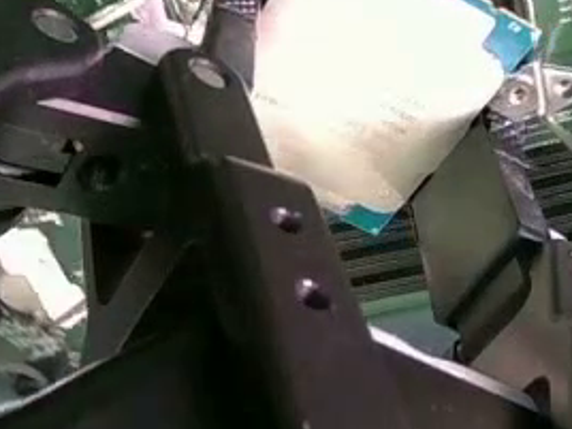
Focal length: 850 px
Operator: Okay, the spot at (421, 9) versus the spot at (184, 163): which one's closer to the camera?
Robot: the spot at (184, 163)
Operator: How do the spot at (24, 267) and the spot at (73, 135) compare, which is closer to the camera?
Robot: the spot at (73, 135)
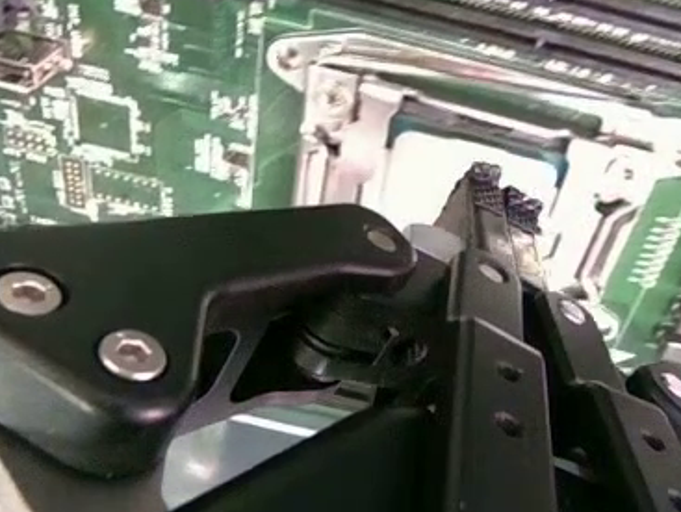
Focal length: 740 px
Operator: Okay, the spot at (195, 468) versus the spot at (622, 251): which one's closer to the camera?
Robot: the spot at (622, 251)
Operator: How do the spot at (427, 427) and the spot at (522, 112) compare, which is closer to the camera?
Robot: the spot at (427, 427)
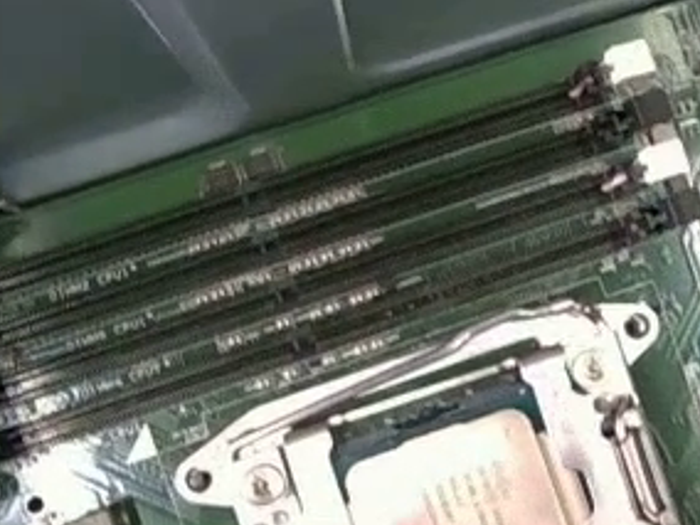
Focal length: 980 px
Operator: Okay, the spot at (282, 30) versus the spot at (333, 356): which one's closer to the camera?
Robot: the spot at (282, 30)
